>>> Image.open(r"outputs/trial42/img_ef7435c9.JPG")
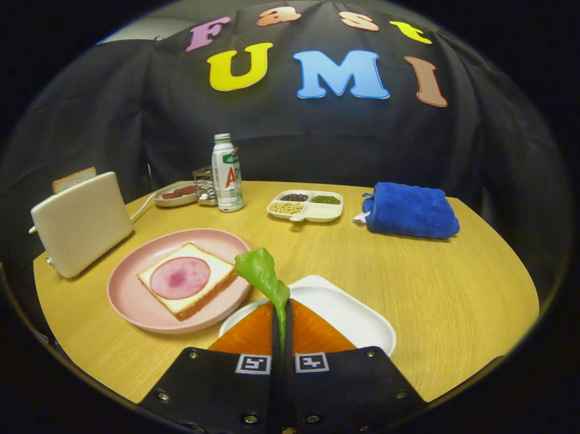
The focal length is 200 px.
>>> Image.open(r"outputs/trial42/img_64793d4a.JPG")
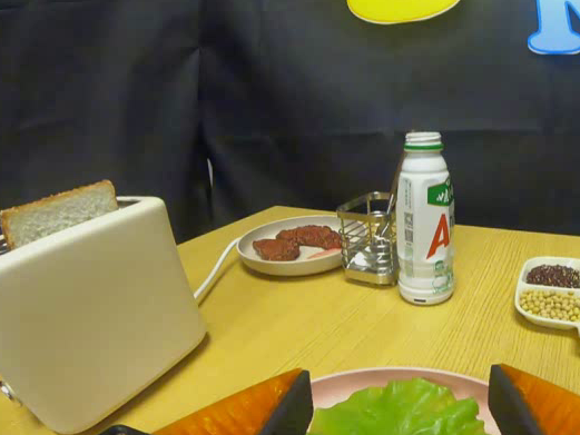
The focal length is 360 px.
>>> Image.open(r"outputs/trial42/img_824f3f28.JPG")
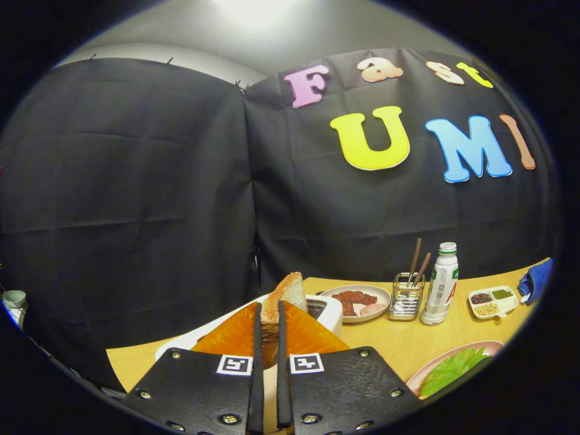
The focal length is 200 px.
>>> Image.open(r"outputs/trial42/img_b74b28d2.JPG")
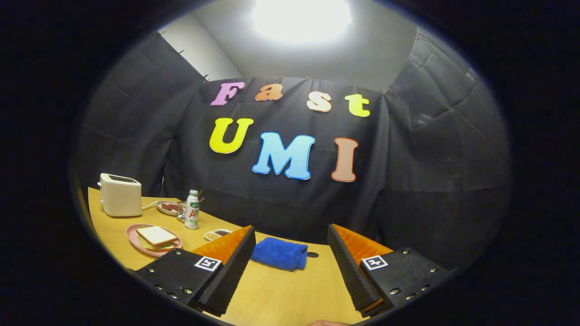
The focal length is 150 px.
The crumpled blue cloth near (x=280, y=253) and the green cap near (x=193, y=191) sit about 45.2 centimetres from each other.
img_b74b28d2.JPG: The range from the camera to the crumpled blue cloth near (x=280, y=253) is 41.1 centimetres.
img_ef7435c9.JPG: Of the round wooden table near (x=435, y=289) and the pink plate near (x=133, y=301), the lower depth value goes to the pink plate.
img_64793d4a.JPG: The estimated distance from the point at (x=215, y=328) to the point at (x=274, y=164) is 61.0 centimetres.
